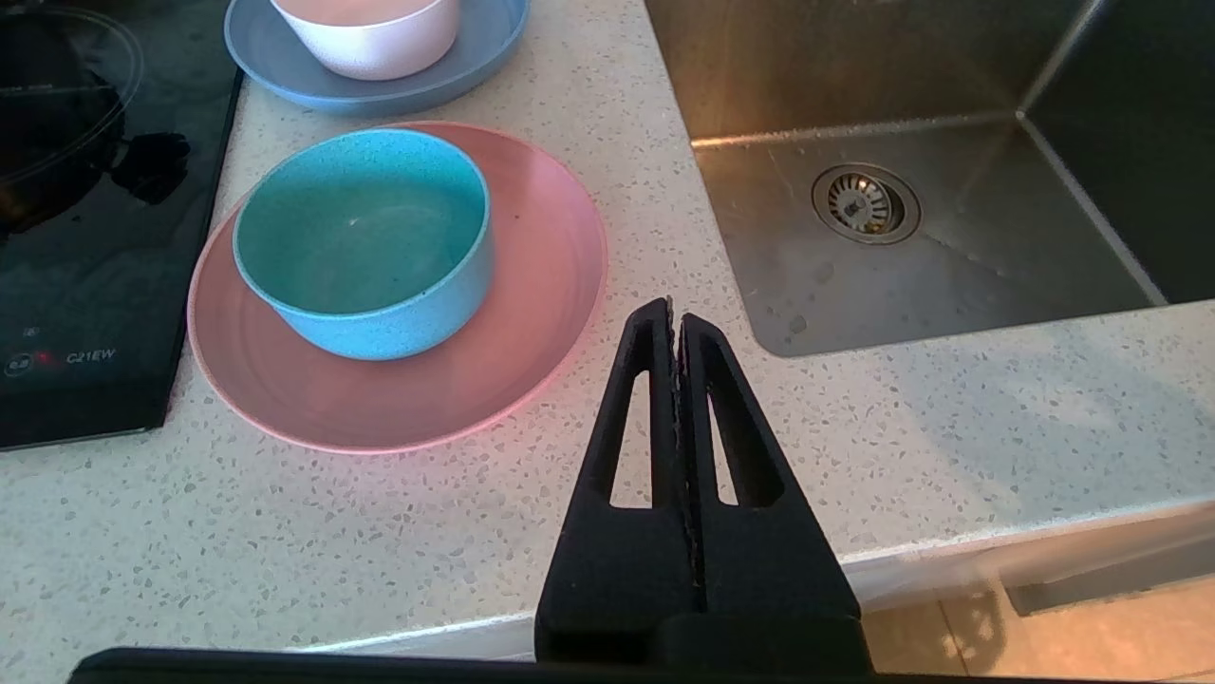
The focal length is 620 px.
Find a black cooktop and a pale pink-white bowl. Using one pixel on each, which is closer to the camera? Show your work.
Black cooktop: at (86, 237), depth ~ 31.8 cm
Pale pink-white bowl: at (370, 43), depth ~ 35.8 cm
Depths: 31.8 < 35.8
Closer to the camera: black cooktop
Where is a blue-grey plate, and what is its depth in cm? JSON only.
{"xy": [285, 75], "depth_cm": 35.6}
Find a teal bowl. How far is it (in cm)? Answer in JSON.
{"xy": [364, 241], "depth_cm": 30.4}
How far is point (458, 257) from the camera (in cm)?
29.7
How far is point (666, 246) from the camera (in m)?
0.326
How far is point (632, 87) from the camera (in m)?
0.393
